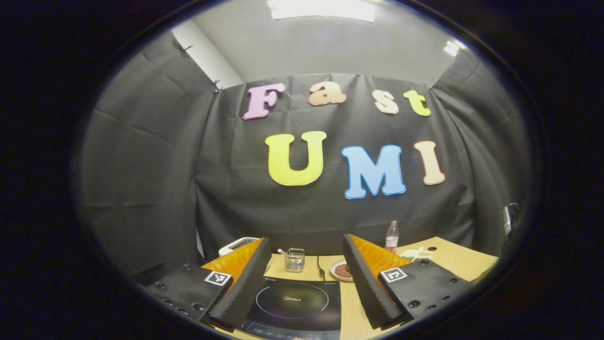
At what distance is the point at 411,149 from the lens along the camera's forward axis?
0.747 metres

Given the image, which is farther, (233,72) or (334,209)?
(233,72)

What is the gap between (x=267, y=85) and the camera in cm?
101.6

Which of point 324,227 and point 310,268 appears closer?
point 310,268

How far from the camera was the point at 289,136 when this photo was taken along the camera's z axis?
0.853m

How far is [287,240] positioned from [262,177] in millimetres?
422

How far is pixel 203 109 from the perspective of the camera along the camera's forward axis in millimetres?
935

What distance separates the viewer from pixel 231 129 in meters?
0.917

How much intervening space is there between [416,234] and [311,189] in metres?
0.714

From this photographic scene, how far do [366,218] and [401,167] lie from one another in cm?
38.8

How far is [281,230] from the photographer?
0.759m

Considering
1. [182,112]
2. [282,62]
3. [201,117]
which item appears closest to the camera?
[182,112]

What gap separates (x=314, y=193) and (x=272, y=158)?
12.60 inches

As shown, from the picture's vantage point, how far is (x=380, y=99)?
34.38 inches

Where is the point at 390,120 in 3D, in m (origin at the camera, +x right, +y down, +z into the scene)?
(0.580, -0.391, 0.816)

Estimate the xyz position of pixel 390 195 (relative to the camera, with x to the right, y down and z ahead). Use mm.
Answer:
(481, 142, 716)

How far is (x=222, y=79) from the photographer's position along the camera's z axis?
66.86 inches

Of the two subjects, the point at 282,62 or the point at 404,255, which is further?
the point at 282,62

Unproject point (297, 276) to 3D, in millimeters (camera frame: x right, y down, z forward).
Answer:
(-18, 512, 513)

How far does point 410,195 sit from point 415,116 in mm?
662

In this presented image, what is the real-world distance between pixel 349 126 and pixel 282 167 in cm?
49.0

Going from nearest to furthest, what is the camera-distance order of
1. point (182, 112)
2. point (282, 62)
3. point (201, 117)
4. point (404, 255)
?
point (404, 255) < point (182, 112) < point (201, 117) < point (282, 62)

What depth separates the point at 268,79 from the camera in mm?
1054
